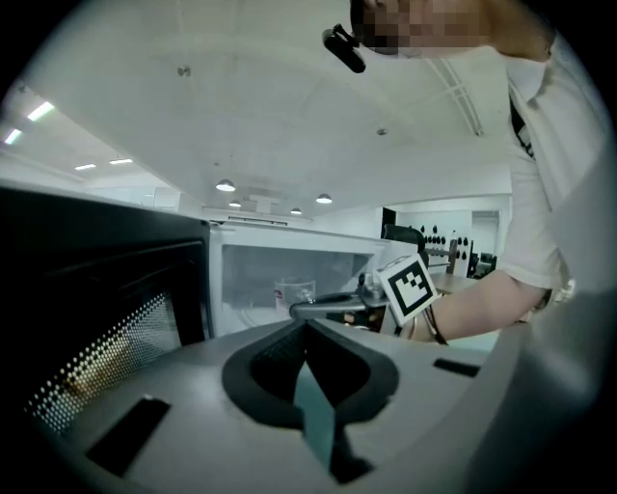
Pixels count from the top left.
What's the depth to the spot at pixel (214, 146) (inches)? The spot at pixel (214, 146) sits about 120.4 inches away.
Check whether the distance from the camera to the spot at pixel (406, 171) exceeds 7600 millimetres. nope
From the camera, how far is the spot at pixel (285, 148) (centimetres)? I'd say 359.9 centimetres.
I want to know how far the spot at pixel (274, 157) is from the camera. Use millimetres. Estimated at 4010 millimetres.
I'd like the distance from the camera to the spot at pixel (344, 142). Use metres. Somewhere near 3.219 metres.
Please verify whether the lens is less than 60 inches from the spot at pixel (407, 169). nope
